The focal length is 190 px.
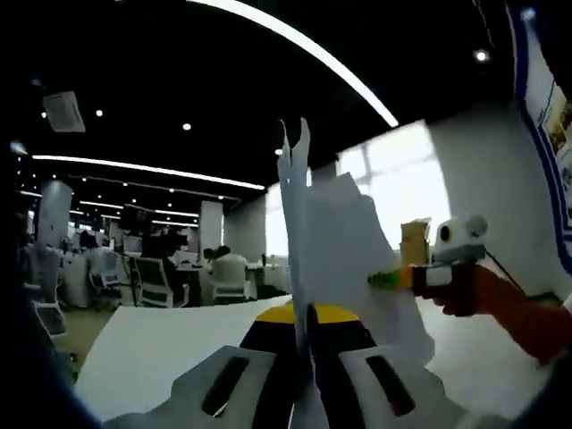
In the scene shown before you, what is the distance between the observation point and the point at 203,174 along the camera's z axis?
11.631ft

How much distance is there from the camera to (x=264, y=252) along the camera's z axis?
4838mm

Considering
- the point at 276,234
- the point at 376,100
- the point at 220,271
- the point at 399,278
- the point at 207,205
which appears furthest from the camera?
the point at 207,205

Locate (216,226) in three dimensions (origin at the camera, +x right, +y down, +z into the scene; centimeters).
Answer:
(-273.0, 35.0, 545.5)

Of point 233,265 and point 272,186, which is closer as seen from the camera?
point 233,265

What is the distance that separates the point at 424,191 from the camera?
2.11m

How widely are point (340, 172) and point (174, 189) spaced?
14.025 ft

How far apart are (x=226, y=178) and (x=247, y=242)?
2.33 metres

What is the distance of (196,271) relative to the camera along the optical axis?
2474mm

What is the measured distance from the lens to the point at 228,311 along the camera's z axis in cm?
72.3

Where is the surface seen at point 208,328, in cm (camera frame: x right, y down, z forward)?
(-33.3, 39.5, 50.9)

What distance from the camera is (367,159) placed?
283.7 cm

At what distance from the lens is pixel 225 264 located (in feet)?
7.71

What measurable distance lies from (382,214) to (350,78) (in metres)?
1.89

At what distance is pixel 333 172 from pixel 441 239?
321.9 cm

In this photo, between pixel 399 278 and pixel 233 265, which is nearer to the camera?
pixel 399 278

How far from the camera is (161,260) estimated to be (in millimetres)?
1388
